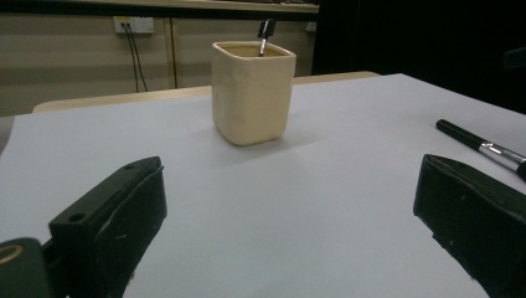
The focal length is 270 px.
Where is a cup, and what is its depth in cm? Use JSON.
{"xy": [251, 93], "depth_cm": 29.2}
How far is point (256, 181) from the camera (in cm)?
27.9
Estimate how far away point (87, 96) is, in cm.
128.6
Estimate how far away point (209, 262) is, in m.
0.195
